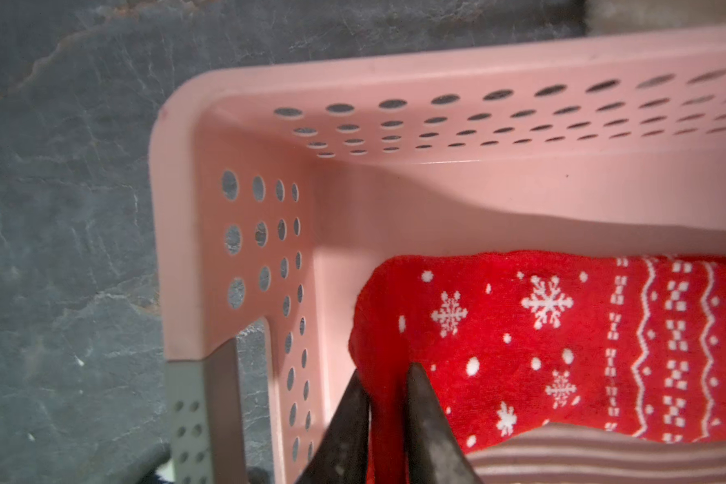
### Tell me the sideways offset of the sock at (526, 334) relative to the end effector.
0.065 metres right.

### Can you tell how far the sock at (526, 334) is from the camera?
0.128 metres.

